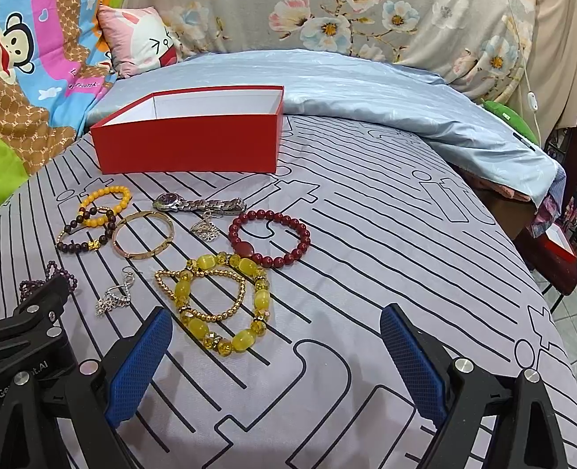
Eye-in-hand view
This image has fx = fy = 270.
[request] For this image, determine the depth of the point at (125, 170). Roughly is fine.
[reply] approximately 286 mm
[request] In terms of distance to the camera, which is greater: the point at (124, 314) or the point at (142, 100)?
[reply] the point at (142, 100)
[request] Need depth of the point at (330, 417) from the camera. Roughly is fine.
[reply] approximately 115 mm
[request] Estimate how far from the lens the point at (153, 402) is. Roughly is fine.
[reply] approximately 113 mm
